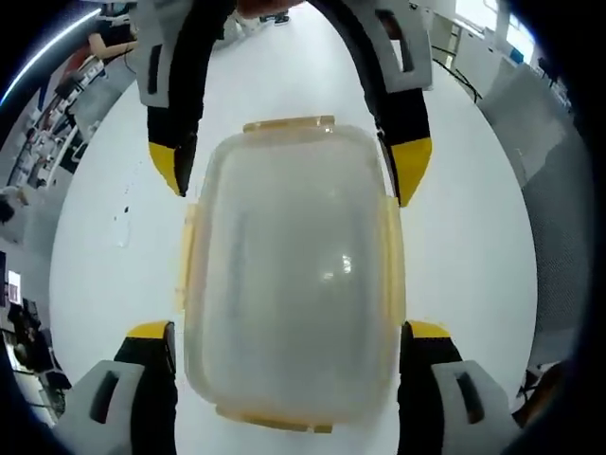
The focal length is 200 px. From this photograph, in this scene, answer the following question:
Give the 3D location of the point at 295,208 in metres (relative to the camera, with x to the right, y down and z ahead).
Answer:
(-0.001, -0.016, 0.154)

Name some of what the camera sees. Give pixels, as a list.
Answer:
- clear plastic food container (294, 284)

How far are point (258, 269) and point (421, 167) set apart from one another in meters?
0.125

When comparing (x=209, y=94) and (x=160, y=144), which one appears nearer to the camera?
(x=160, y=144)

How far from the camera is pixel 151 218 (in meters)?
0.203

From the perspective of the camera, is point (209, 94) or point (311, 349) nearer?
point (311, 349)

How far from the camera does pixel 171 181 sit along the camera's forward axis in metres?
0.106

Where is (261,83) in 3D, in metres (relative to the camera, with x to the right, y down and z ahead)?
(-0.055, -0.227, 0.251)

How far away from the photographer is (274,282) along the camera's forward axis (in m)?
0.141

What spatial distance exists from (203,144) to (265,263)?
18.4cm

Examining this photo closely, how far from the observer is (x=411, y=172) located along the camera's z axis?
84 mm

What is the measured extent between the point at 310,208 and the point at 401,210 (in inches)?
3.27

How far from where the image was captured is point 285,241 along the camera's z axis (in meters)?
0.148

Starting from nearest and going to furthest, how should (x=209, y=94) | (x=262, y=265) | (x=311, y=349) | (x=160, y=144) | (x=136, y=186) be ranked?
1. (x=160, y=144)
2. (x=311, y=349)
3. (x=262, y=265)
4. (x=136, y=186)
5. (x=209, y=94)

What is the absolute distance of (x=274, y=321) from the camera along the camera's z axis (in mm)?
132

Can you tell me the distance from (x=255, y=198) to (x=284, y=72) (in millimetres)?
252

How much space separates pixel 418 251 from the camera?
0.147 m

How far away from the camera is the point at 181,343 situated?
0.490ft
